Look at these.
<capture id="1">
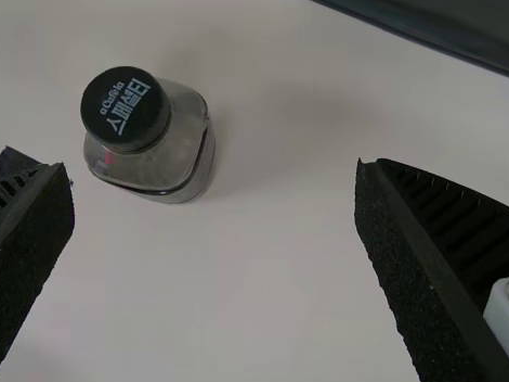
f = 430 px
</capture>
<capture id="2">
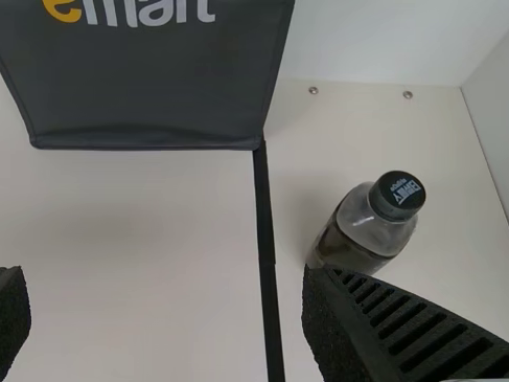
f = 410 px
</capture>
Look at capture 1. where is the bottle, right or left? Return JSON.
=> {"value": "left"}
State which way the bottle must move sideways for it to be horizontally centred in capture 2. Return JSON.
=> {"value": "left"}
